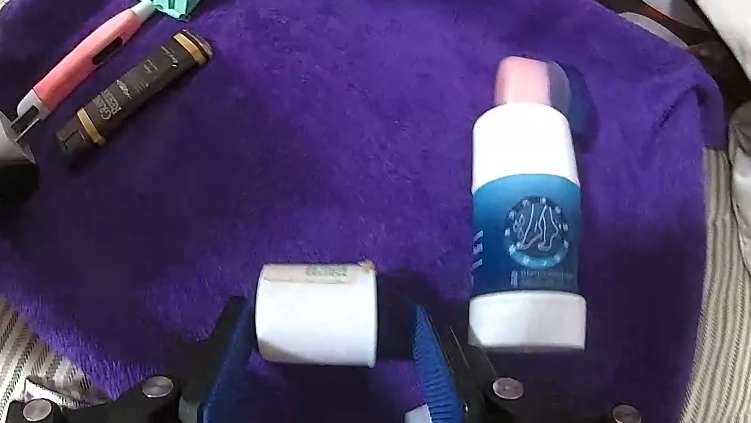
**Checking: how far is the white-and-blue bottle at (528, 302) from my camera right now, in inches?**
3.8in

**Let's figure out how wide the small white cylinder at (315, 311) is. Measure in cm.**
3.2cm

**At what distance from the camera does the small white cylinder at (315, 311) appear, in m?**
0.104m

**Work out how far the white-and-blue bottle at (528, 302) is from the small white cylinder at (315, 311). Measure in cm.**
5.5cm

